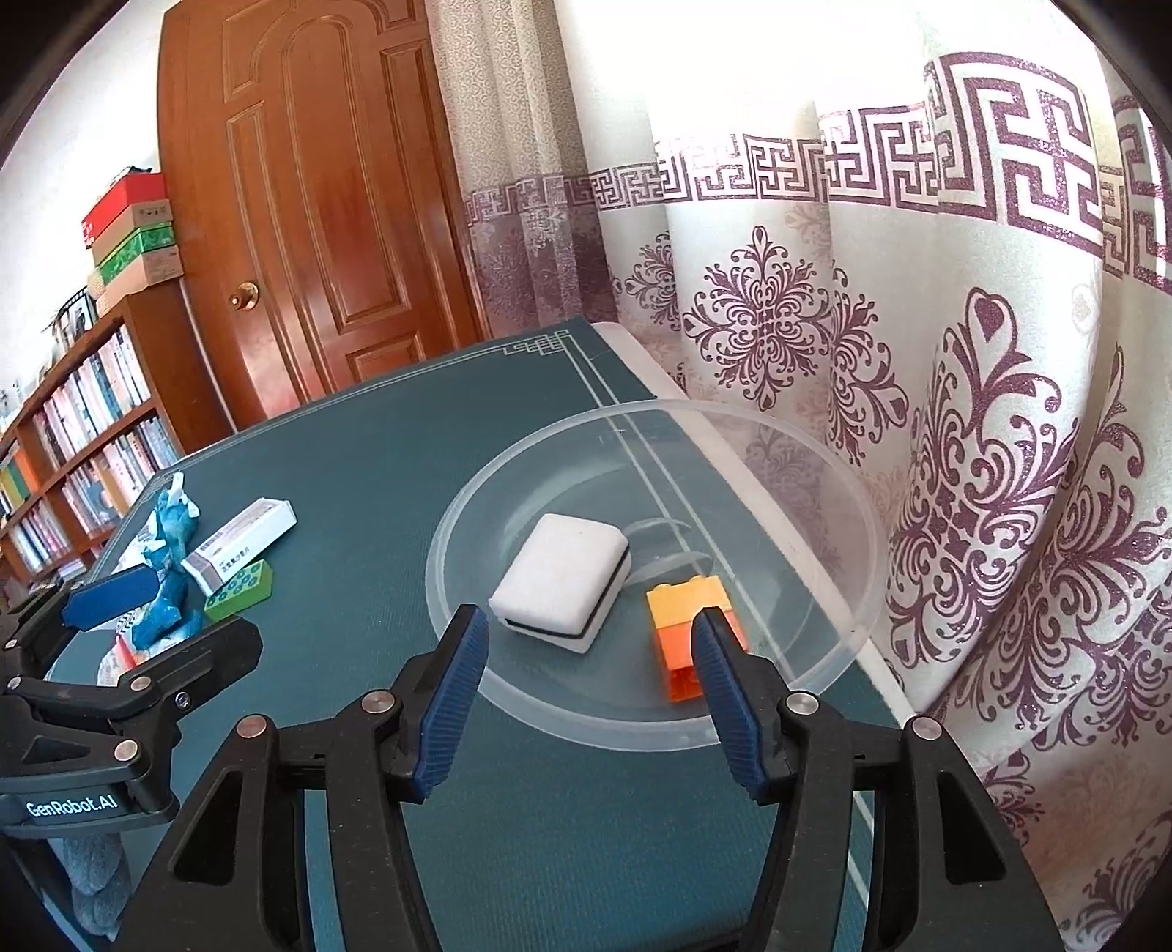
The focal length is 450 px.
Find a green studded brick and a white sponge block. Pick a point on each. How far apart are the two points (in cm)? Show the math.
Green studded brick: pixel (239, 586), depth ~ 24.8 cm
White sponge block: pixel (565, 579), depth ~ 19.7 cm
Offset in the image plane ~ 24.2 cm
Depth offset = 24.8 - 19.7 = 5.1 cm
Distance = sqrt(offset in the image plane**2 + depth offset**2) = sqrt(24.2**2 + 5.1**2) = 24.7 cm
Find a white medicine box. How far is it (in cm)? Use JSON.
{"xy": [239, 543], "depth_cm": 26.3}
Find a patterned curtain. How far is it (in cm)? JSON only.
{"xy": [953, 440], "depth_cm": 10.7}
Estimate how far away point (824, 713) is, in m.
0.07
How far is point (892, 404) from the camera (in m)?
0.18
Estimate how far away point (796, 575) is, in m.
0.21
